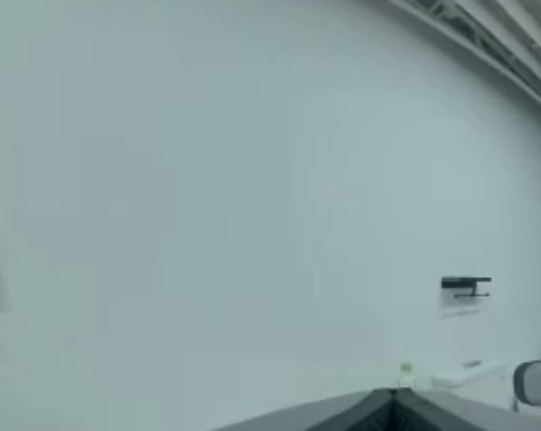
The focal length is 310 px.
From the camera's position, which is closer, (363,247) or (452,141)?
(363,247)

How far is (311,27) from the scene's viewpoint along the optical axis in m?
1.25

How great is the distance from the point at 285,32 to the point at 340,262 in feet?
3.03

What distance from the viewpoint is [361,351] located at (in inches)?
40.09

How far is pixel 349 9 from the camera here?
1.36 meters

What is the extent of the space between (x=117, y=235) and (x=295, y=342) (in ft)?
1.96

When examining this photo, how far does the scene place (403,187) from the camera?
4.082 feet

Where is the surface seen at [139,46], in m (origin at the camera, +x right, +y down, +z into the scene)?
(-0.440, -0.527, 0.985)

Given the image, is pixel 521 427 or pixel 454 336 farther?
pixel 454 336

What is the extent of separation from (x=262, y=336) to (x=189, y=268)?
11.33 inches

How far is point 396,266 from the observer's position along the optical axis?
45.16 inches

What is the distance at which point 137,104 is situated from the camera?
37.52 inches

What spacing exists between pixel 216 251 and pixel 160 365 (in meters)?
0.35

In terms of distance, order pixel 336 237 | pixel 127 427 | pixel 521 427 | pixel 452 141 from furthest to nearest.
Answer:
1. pixel 452 141
2. pixel 336 237
3. pixel 127 427
4. pixel 521 427

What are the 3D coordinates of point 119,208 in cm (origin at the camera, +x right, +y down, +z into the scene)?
(-41.1, -2.2, 88.2)

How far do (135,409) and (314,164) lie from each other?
3.023ft

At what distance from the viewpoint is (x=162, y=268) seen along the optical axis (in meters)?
0.89

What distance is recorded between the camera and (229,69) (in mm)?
1078

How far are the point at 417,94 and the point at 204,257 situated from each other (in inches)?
49.65

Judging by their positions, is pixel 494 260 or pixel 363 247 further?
pixel 494 260

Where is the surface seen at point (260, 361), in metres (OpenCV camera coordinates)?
(-0.048, 0.429, 0.906)

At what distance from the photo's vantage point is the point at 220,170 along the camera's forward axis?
1.00 m

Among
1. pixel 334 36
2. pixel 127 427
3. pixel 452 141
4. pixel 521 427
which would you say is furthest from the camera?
pixel 452 141
